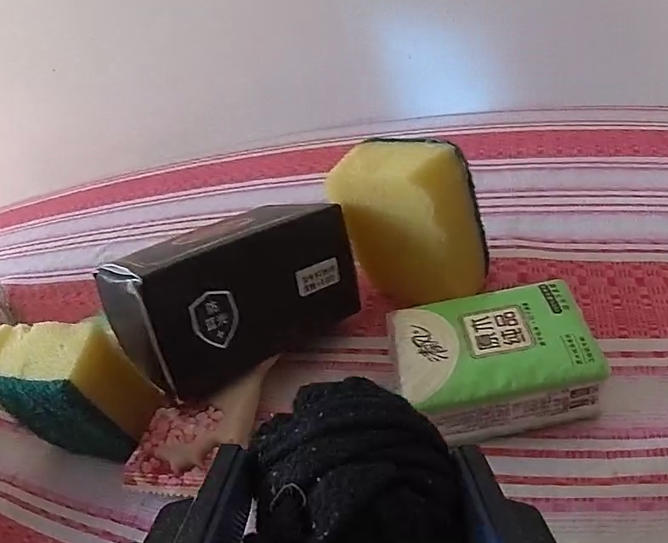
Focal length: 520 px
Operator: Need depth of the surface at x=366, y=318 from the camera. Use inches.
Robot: approx. 9.5 in
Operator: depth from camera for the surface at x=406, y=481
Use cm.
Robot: approx. 9.1 cm
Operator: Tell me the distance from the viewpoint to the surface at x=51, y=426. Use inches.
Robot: approx. 7.3 in
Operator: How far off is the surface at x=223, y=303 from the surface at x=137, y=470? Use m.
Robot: approx. 0.074 m
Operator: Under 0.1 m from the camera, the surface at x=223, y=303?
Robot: no
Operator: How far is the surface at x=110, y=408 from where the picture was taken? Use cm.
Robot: approx. 17.6 cm
